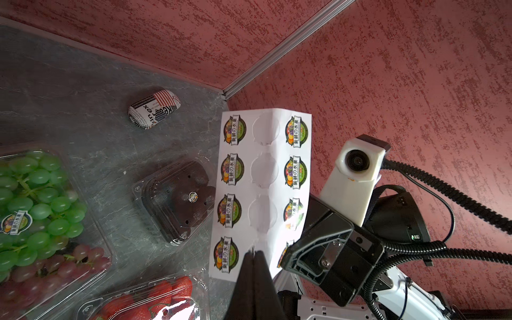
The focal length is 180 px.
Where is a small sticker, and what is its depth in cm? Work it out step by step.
Position in the image: (226, 250)
Opposite edges: (213, 254), (238, 254)
Size in pixels = 238 - 213 = 25 px
Actual size ≈ 1.8 cm
Depth = focal length × actual size / size in pixels = 180 × 1.8 / 25 = 13.0 cm
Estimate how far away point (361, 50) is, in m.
0.61
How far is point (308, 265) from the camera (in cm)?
16.5
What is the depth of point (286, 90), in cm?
75.6
